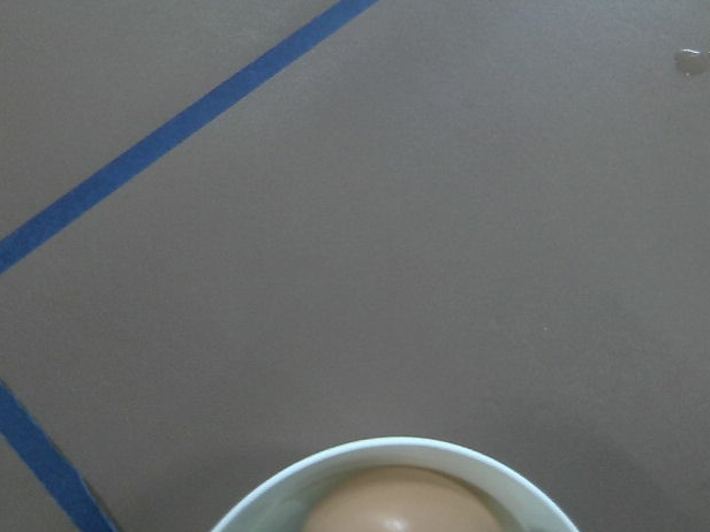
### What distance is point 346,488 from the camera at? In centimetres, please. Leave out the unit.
15.8

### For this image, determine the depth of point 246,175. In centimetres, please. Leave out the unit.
20.0

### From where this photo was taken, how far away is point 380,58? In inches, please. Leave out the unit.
8.8

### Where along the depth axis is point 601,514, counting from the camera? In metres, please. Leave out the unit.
0.183

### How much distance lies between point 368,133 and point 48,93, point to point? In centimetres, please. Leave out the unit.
12.0

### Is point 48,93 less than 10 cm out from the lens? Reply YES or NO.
NO

